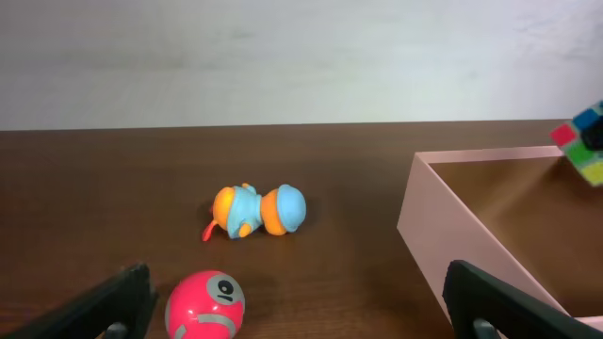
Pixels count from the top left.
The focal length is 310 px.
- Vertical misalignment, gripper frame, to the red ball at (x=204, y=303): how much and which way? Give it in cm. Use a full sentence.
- In the end effector frame, the vertical misalignment between the approach axis and the red ball at (x=204, y=303) is 10.6 centimeters down.
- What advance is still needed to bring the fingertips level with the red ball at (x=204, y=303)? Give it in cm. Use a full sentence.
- Along the gripper's pointing direction, the red ball at (x=204, y=303) lies ahead of the fingertips by 8.0 centimeters.
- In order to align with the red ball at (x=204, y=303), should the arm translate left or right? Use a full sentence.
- To center on the red ball at (x=204, y=303), the arm must translate left.
